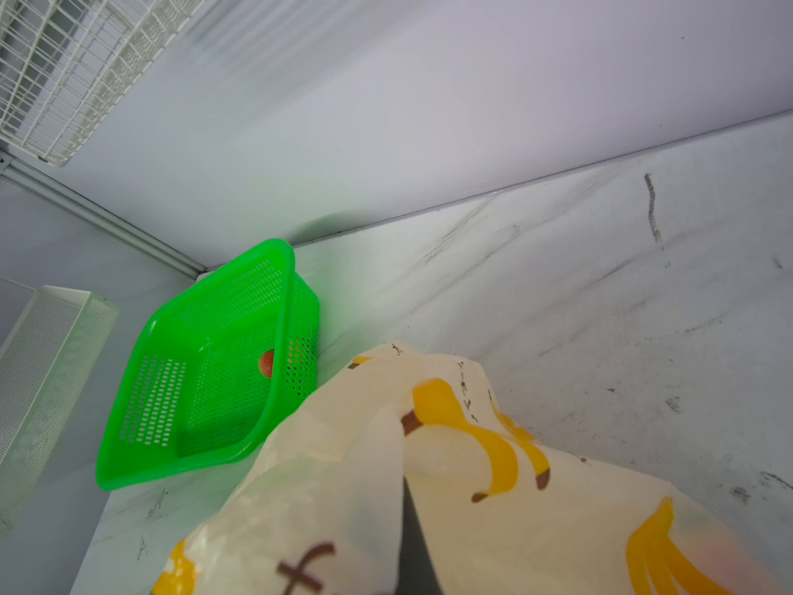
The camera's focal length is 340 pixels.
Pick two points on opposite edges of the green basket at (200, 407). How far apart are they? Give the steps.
Real span ≈ 37.7 cm
Edge pixels: (100, 447), (318, 307)
Span in the image = √((318 − 100)² + (447 − 307)²) = 259 px
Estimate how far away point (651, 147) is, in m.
0.347
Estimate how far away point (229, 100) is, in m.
0.398
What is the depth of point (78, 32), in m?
0.349
